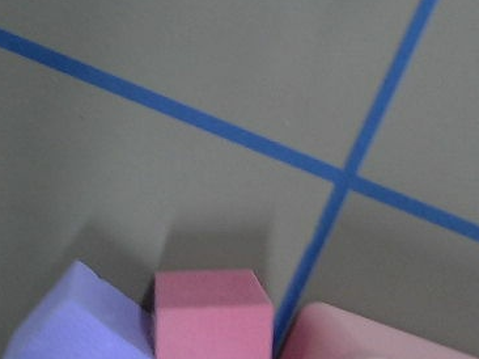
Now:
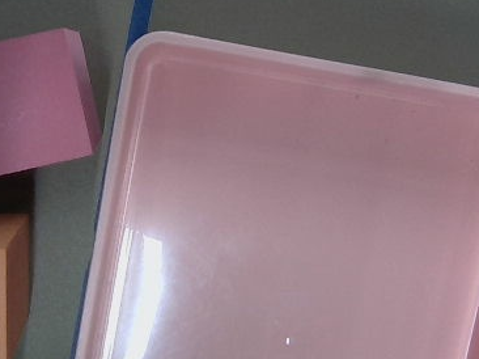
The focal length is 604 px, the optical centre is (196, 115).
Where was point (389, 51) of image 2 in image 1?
out of view
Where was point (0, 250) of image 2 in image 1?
out of view
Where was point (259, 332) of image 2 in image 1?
out of view
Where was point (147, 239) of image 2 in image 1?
out of view
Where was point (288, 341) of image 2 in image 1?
out of view
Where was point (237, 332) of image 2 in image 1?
out of view
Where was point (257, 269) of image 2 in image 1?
out of view
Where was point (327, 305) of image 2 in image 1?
out of view
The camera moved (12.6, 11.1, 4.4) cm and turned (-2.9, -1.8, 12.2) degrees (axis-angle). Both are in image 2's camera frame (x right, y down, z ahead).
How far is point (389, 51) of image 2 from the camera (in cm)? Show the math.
In image 1: out of view, so can't triangulate
Depth ≈ 34.5 cm
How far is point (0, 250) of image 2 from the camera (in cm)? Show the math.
In image 1: out of view, so can't triangulate
Depth ≈ 28.3 cm
